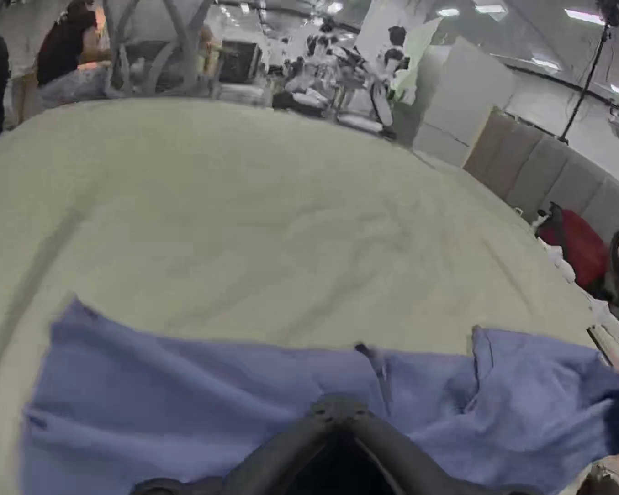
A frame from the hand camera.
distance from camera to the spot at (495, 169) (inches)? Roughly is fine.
36 in

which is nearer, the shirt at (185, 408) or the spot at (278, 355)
the shirt at (185, 408)

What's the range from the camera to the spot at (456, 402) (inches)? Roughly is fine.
5 in

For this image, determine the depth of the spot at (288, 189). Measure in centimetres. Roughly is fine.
34 cm

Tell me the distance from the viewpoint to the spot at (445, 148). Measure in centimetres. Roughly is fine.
283 cm

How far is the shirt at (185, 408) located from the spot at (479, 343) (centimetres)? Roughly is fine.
24 cm

